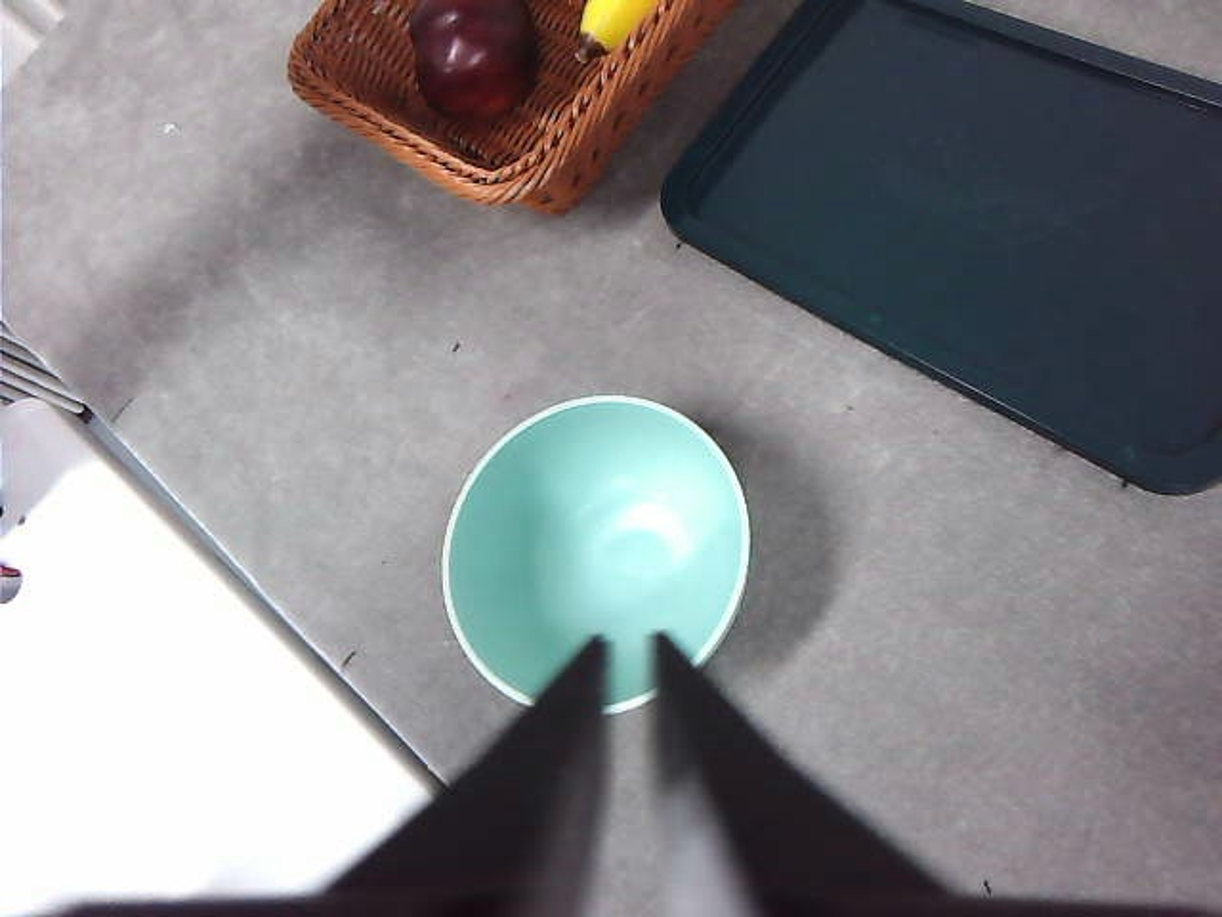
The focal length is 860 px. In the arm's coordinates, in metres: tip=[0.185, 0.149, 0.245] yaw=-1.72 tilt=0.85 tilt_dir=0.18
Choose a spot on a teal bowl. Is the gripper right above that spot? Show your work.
Teal bowl: pixel (596, 545)
Spot straight below the gripper: (835, 774)
Error right in the image ≈ -0.088 m
Error up in the image ≈ 0.091 m
Image right, in the arm's axes = (cos(yaw), sin(yaw)) = (cos(-1.72), sin(-1.72)) = (-0.149, -0.989)
Image up, in the arm's axes = (-sin(yaw), cos(yaw)) = (0.989, -0.149)
Move = error right × image right + error up × image up = -0.088 × (-0.149, -0.989) + 0.091 × (0.989, -0.149) = (0.103, 0.073) m
Target = tip + move = (0.185, 0.149) + (0.103, 0.073) = (0.288, 0.222) m
Length of the move = √(0.103² + 0.073²) = 0.126 m
Lined up (within 0.02 m)? 0.126 ≥ 0.02, so no
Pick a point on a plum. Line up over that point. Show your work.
Plum: pixel (474, 46)
Spot straight below the gripper: (835, 774)
Error right in the image ≈ -0.134 m
Error up in the image ≈ 0.332 m
Image right, in the arm's axes = (cos(yaw), sin(yaw)) = (cos(-1.72), sin(-1.72)) = (-0.149, -0.989)
Image up, in the arm's axes = (-sin(yaw), cos(yaw)) = (0.989, -0.149)
Move = error right × image right + error up × image up = -0.134 × (-0.149, -0.989) + 0.332 × (0.989, -0.149) = (0.348, 0.083) m
Target = tip + move = (0.185, 0.149) + (0.348, 0.083) = (0.533, 0.232) m
Length of the move = √(0.348² + 0.083²) = 0.358 m
Lined up before moving (within 0.02 m)? 0.358 ≥ 0.02, so no
